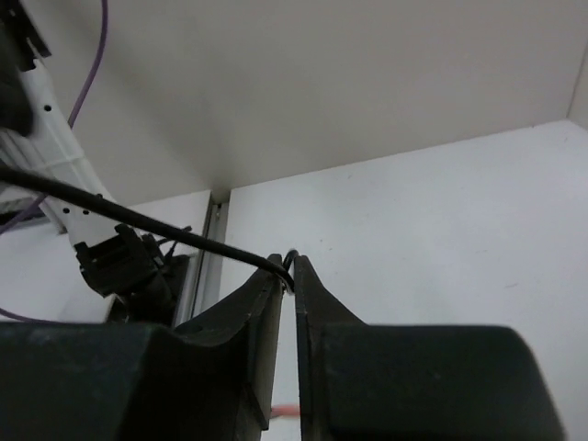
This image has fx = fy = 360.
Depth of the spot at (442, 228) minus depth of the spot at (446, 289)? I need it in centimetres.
How much farther the spot at (442, 228) is than the spot at (446, 289) from the camera: 8.8 cm.

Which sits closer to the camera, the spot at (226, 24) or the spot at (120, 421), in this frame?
The spot at (226, 24) and the spot at (120, 421) differ in depth, and the closer of them is the spot at (120, 421).

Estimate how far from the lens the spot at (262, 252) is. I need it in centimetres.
From the lens, the spot at (262, 252) is about 57.3 cm away.

